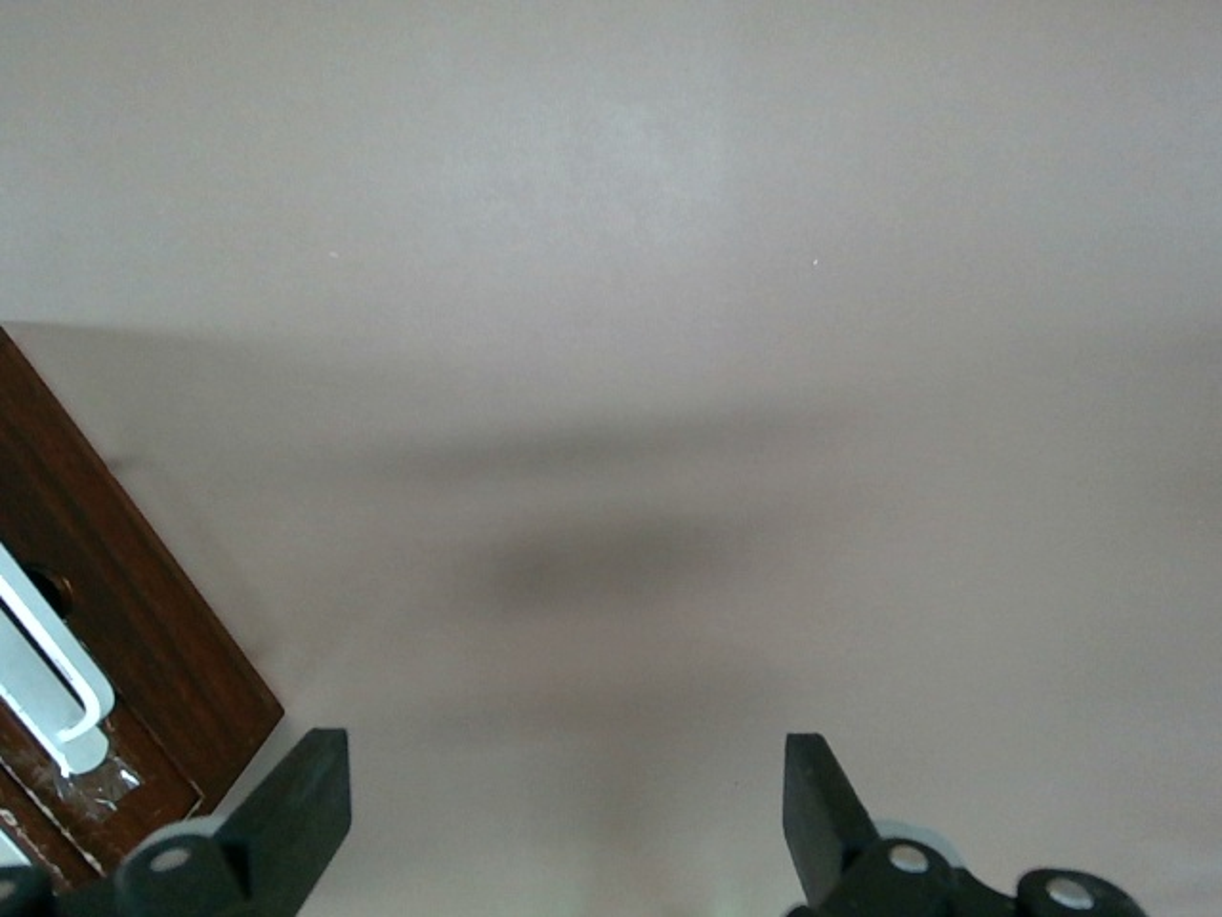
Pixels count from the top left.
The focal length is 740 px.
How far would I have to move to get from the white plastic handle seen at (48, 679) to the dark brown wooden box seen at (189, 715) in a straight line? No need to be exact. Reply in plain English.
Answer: Estimated: 157 millimeters.
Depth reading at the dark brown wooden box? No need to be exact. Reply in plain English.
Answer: About 512 millimeters from the camera.
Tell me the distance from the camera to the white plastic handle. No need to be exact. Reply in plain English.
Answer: It's roughly 369 millimeters from the lens.
